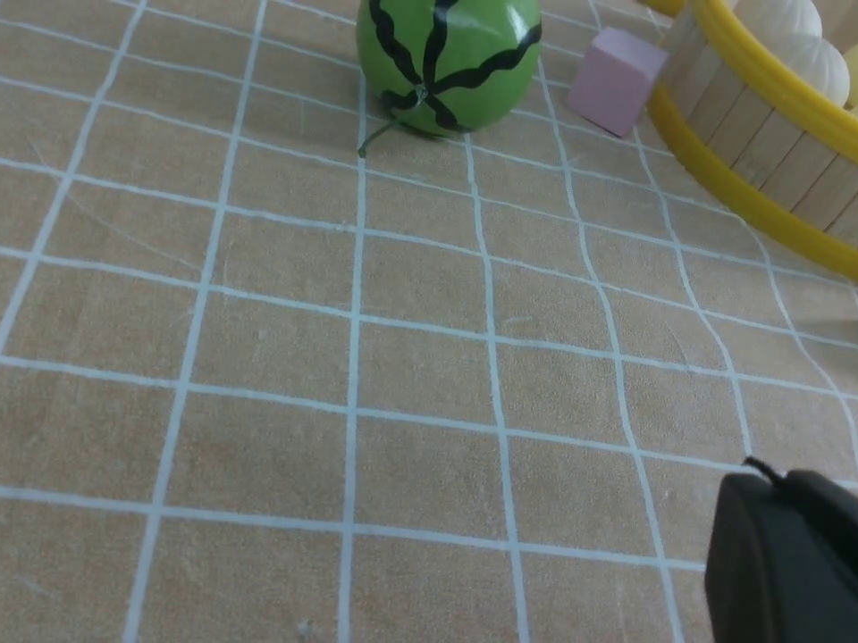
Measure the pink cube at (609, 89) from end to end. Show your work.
Actual size ≈ 4.6 cm
Opposite edges: (593, 123), (636, 37)
Size in pixels = √((636 − 593)² + (123 − 37)²) = 96 px
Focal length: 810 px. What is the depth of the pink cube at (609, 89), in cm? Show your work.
Depth = focal length × actual size / size in pixels = 810 × 4.6 / 96 = 38.8 cm
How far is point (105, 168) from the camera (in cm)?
27.0
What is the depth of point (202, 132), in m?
0.30
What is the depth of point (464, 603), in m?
0.21
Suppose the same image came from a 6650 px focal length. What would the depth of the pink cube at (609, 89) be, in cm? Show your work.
Depth = focal length × actual size / size in pixels = 6650 × 4.6 / 96 = 318.6 cm
